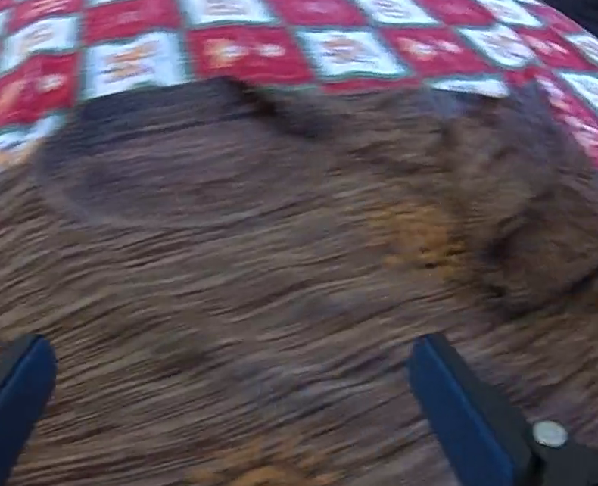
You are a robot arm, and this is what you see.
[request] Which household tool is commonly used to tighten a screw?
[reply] A screwdriver.
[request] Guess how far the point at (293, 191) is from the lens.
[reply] The depth is 24.8 cm.
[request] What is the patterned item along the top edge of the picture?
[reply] It appears to be a cloth with a checked pattern of red and white squares.
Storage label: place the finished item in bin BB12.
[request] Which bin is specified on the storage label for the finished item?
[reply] Bin BB12.
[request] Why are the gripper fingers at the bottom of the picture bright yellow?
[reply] The gripper fingers are not bright yellow; they are dark blue and black.
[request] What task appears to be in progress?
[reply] Possibly handling or folding a garment.
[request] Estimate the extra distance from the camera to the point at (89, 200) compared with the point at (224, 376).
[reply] The gap is 4.7 cm.
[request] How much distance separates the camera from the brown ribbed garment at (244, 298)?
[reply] I'd estimate 20.2 cm.
